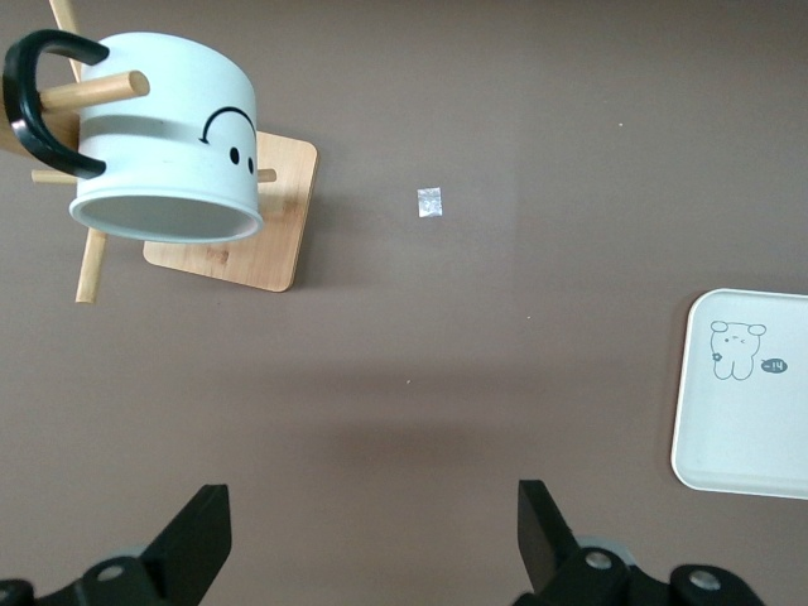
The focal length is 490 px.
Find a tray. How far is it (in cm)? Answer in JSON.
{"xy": [741, 413], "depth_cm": 52.7}
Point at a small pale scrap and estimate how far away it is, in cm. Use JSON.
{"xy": [431, 207], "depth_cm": 51.9}
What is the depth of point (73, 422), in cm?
54.2
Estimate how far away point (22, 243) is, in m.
0.53
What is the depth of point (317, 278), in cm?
52.6
